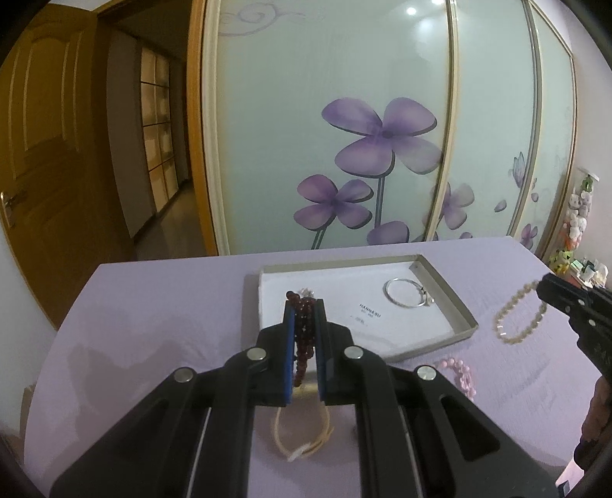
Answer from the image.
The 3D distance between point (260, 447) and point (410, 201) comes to 34.5 inches.
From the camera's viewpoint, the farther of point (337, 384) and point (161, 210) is point (161, 210).
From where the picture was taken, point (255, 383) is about 2.6 inches away.
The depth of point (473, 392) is 7.6 inches.
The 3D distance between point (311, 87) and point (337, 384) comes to 28.0 inches.
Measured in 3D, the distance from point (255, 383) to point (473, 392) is 11.2 inches.
